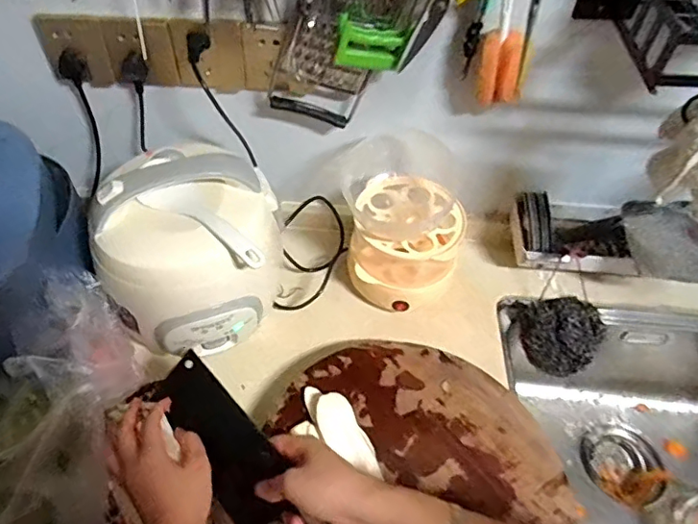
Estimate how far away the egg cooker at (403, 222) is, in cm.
73.5
